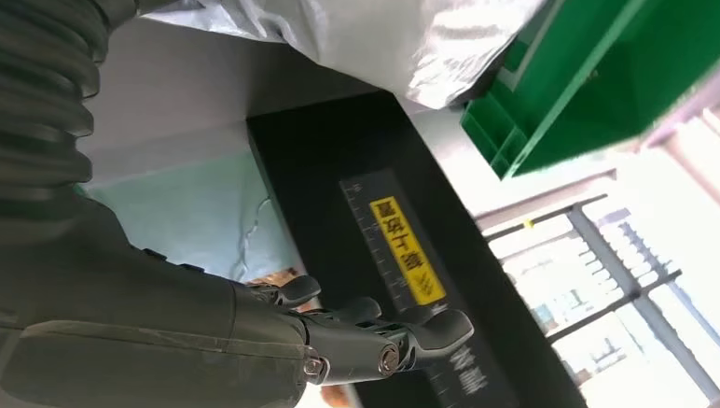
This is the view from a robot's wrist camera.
What is the depth value of point (x=287, y=129)?
38 cm
Please determine how far apart point (x=523, y=330) and point (x=524, y=385) are.
4 cm
Along the viewing direction, how far away is point (x=457, y=250)?
34 cm
